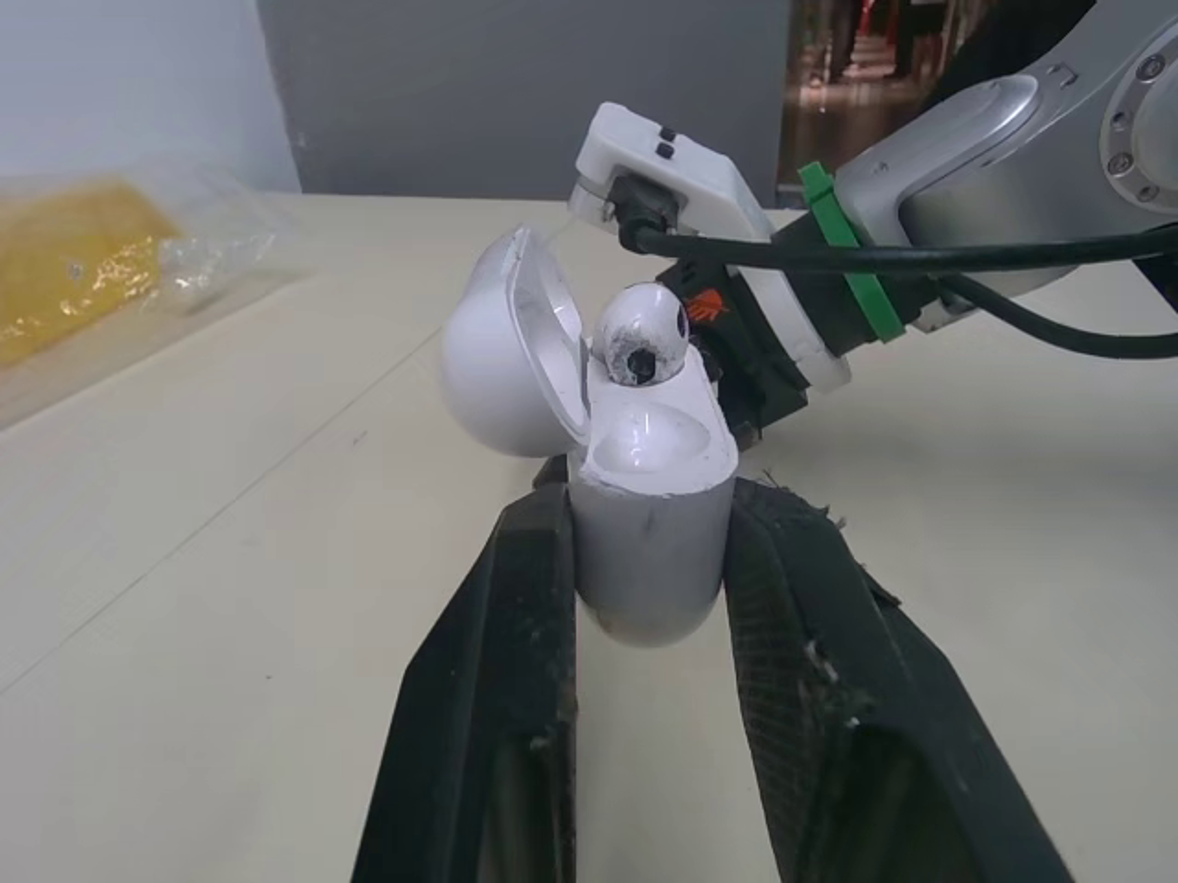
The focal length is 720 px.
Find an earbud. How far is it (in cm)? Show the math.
Location: (639, 339)
Endpoints: (640, 284), (640, 385)
Apparent span = 385 - 284 = 101 px
Physical span ~ 1.4 cm
Depth = focal length * physical span / apparent span = 720 * 1.4 / 101 = 10.0 cm
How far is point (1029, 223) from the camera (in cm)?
19.0
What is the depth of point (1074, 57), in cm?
18.2
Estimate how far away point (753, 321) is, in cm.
21.8
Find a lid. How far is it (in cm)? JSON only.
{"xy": [512, 348], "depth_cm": 8.8}
